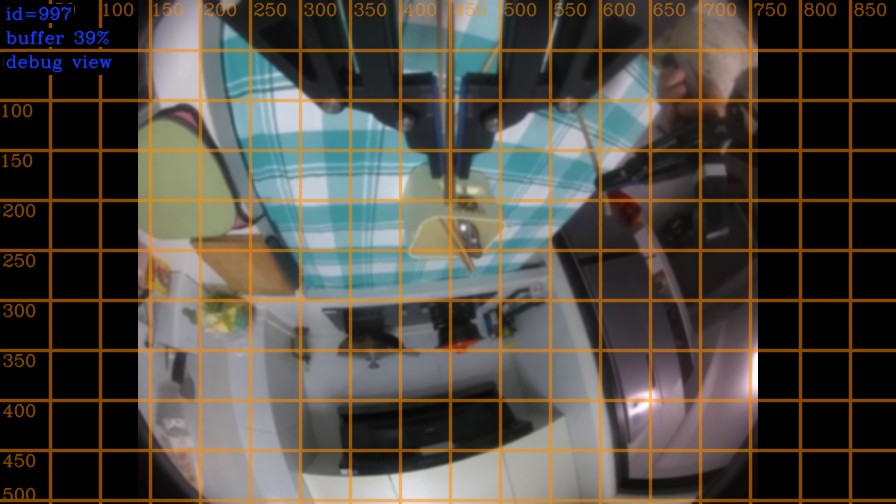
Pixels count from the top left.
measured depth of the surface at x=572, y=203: 64 centimeters
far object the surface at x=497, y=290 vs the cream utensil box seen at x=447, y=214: The surface at x=497, y=290
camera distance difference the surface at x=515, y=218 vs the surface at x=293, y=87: 42 centimeters
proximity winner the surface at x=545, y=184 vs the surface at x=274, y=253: The surface at x=274, y=253
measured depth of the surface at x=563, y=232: 114 centimeters
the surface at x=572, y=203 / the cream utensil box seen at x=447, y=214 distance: 46 centimeters
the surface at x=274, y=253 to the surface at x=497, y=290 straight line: 87 centimeters
